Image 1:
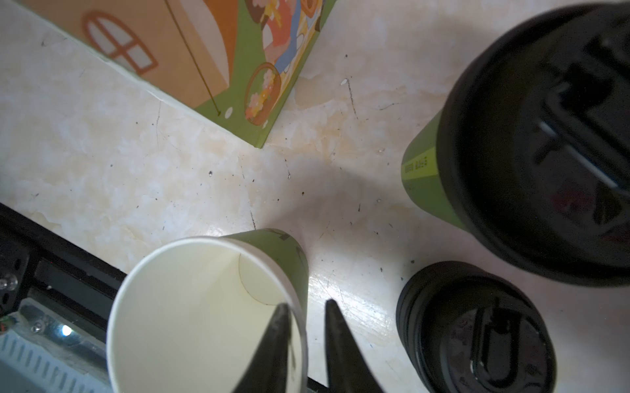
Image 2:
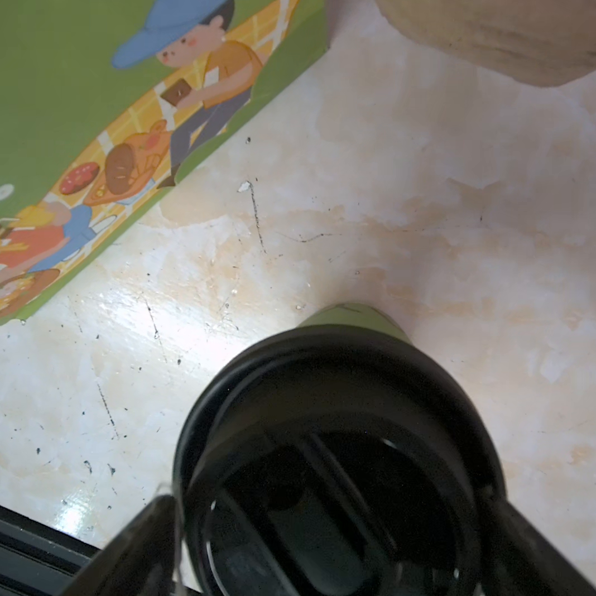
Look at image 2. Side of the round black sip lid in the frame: right.
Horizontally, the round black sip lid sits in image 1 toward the right.
